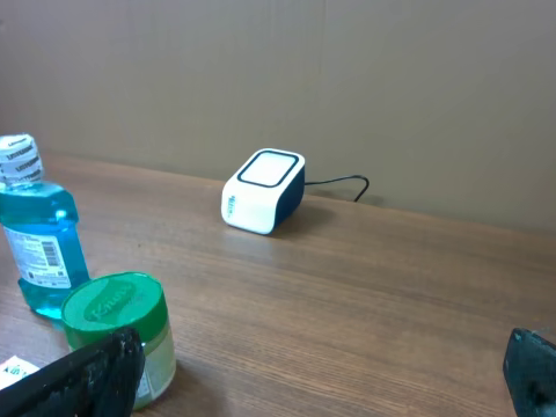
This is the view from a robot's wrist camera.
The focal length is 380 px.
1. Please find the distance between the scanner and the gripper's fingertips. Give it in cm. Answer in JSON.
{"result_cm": 43.9}
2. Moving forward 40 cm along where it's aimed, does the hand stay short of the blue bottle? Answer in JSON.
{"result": false}
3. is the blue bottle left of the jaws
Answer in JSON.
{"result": true}
